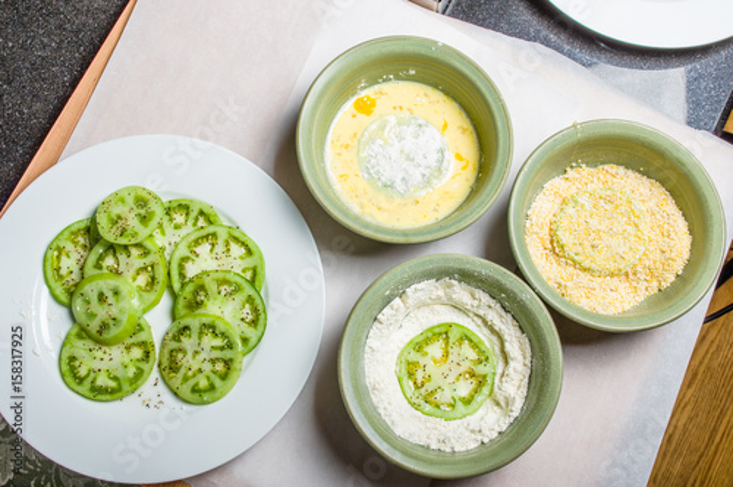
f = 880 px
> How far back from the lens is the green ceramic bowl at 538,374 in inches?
about 25.0 inches
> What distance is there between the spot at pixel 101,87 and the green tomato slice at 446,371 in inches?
about 14.1 inches
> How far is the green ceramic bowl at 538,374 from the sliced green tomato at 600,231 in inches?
about 4.7 inches
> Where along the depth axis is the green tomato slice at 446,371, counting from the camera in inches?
about 25.8 inches
